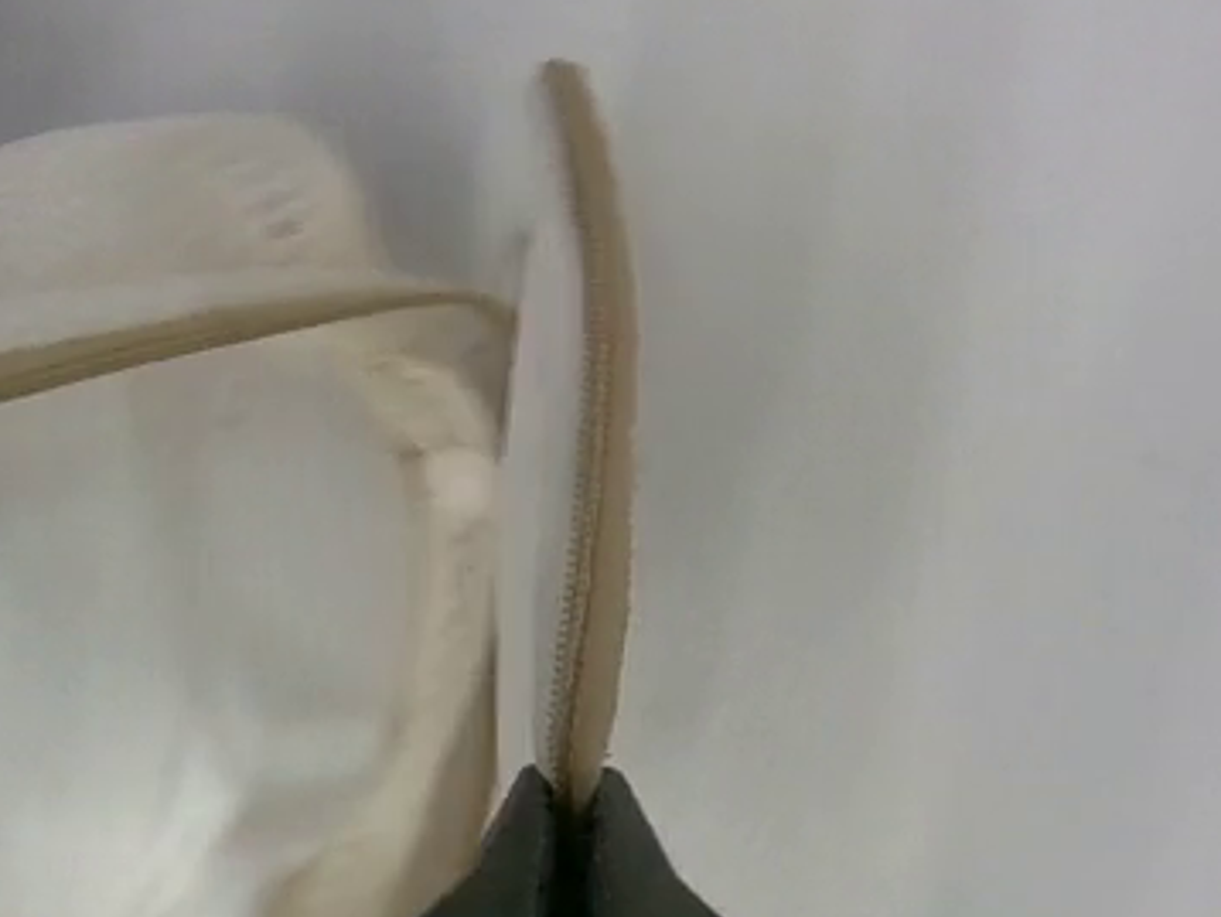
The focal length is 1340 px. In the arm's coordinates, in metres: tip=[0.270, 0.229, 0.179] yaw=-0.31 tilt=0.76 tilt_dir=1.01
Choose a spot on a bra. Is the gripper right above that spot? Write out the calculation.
Bra: pixel (80, 710)
Where the gripper would land: (413, 613)
Gap right in the image ≈ -0.072 m
Gap up in the image ≈ -0.018 m
Image right, in the arm's axes = (cos(yaw), sin(yaw)) = (cos(-0.31), sin(-0.31)) = (0.952, -0.305)
Image up, in the arm's axes = (-sin(yaw), cos(yaw)) = (0.305, 0.952)
Move = gap right · image right + gap up · image up = -0.072 · (0.952, -0.305) + (-0.018) · (0.305, 0.952) = (-0.074, 0.005) m
Goal = tip + move = (0.270, 0.229) + (-0.074, 0.005) = (0.196, 0.234) m
Distance to move = √((-0.074)² + 0.005²) = 0.074 m
Lined up (within 0.02 m)? 0.074 ≥ 0.02, so no
